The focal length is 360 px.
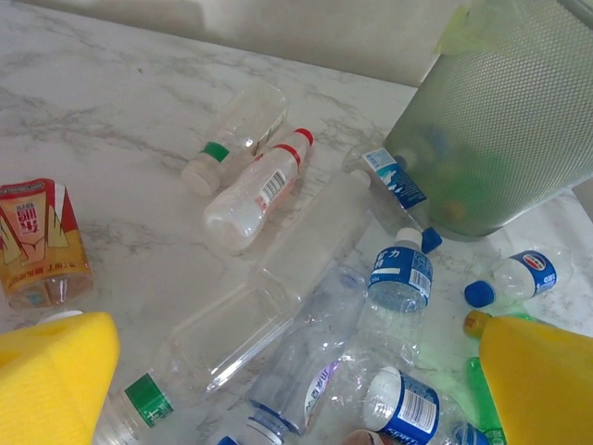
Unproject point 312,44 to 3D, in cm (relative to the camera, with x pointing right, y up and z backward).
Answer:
(2.9, 29.8, -60.8)

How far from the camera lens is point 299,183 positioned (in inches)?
18.40

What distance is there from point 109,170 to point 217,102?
0.177 metres

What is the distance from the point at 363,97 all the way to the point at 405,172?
211 mm

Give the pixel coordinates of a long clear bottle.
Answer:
(320, 343)

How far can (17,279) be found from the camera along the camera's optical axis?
26.0 cm

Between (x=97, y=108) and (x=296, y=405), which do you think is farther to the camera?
(x=97, y=108)

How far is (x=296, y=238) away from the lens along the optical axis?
0.361 metres

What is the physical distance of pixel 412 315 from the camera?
412 mm

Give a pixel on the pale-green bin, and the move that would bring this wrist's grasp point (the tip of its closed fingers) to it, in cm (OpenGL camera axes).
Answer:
(505,120), offset (20.7, 12.8, -26.0)

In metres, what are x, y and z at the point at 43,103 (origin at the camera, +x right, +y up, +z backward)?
(-0.282, 0.131, -0.401)

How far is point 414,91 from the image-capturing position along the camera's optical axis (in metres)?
0.683

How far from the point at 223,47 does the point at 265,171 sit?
29.0cm

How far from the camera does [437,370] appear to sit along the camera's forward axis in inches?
15.48

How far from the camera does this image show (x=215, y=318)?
29.2cm

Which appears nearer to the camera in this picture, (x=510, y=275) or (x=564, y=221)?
(x=510, y=275)

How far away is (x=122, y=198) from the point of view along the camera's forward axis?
374mm

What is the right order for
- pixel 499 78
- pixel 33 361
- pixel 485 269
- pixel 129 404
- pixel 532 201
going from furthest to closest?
1. pixel 485 269
2. pixel 532 201
3. pixel 499 78
4. pixel 129 404
5. pixel 33 361

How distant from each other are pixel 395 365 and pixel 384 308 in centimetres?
6.5
